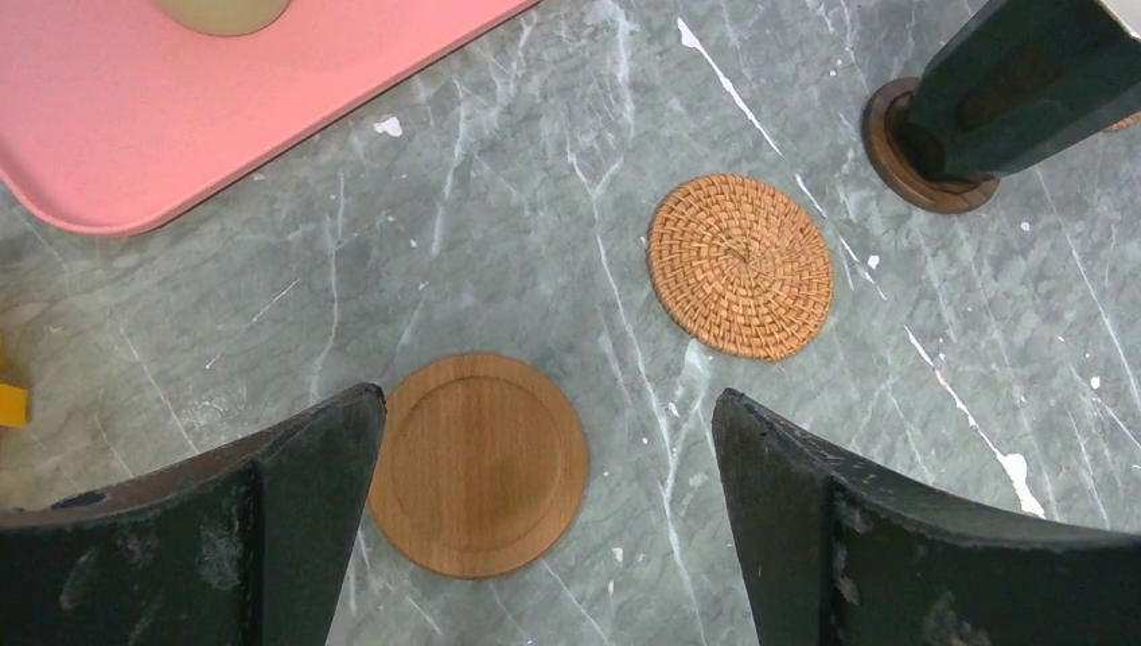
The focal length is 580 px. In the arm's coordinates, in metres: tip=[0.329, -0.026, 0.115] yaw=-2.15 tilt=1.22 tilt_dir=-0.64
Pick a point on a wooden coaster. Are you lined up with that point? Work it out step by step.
Wooden coaster: pixel (476, 487)
Going straight down, the gripper lands at: (514, 444)
Offset right in the image ≈ -0.015 m
Offset up in the image ≈ -0.017 m
Image right, in the arm's axes = (cos(yaw), sin(yaw)) = (cos(-2.15), sin(-2.15)) = (-0.547, -0.837)
Image up, in the arm's axes = (-sin(yaw), cos(yaw)) = (0.837, -0.547)
Move = offset right × image right + offset up × image up = -0.015 × (-0.547, -0.837) + (-0.017) × (0.837, -0.547) = (-0.006, 0.022) m
Target = tip + move = (0.329, -0.026) + (-0.006, 0.022) = (0.323, -0.004) m
Distance to move = √((-0.006)² + 0.022²) = 0.023 m
Lined up (within 0.02 m)? 0.023 ≥ 0.02, so no
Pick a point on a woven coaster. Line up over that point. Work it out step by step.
Woven coaster: pixel (739, 249)
Going straight down, the gripper lands at: (514, 444)
Offset right in the image ≈ 0.108 m
Offset up in the image ≈ 0.099 m
Image right, in the arm's axes = (cos(yaw), sin(yaw)) = (cos(-2.15), sin(-2.15)) = (-0.547, -0.837)
Image up, in the arm's axes = (-sin(yaw), cos(yaw)) = (0.837, -0.547)
Move = offset right × image right + offset up × image up = 0.108 × (-0.547, -0.837) + 0.099 × (0.837, -0.547) = (0.024, -0.145) m
Target = tip + move = (0.329, -0.026) + (0.024, -0.145) = (0.353, -0.171) m
Distance to move = √(0.024² + (-0.145)²) = 0.147 m
Lined up to begin with (within 0.02 m)? 0.147 ≥ 0.02, so no
